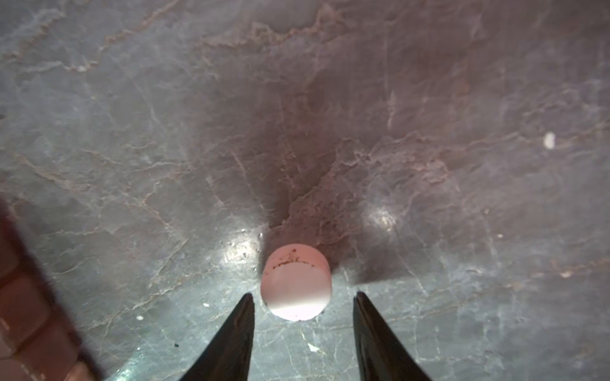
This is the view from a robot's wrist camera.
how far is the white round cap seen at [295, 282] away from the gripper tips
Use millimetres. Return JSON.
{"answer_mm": 13}

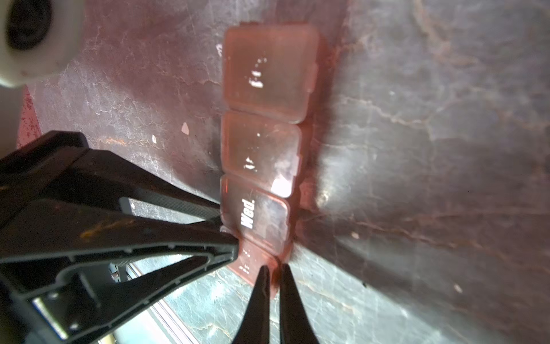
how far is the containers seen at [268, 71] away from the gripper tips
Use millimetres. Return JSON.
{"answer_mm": 86}

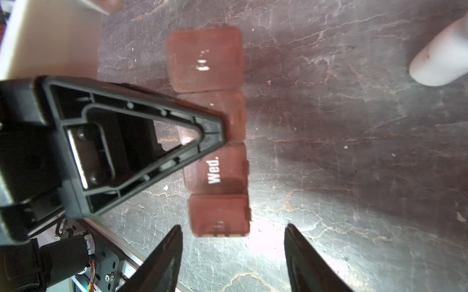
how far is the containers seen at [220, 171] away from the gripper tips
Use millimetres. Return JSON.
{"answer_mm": 34}

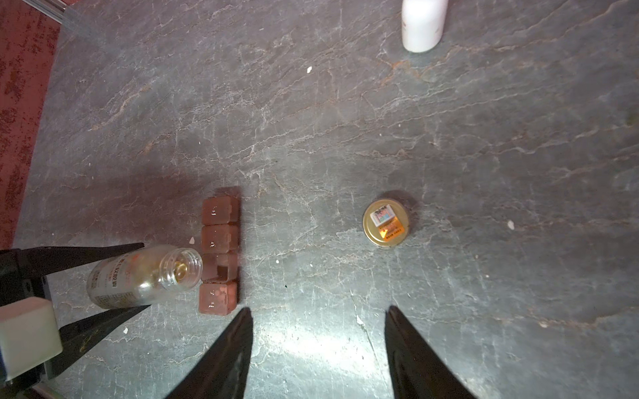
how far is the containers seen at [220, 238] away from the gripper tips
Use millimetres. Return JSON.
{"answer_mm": 178}

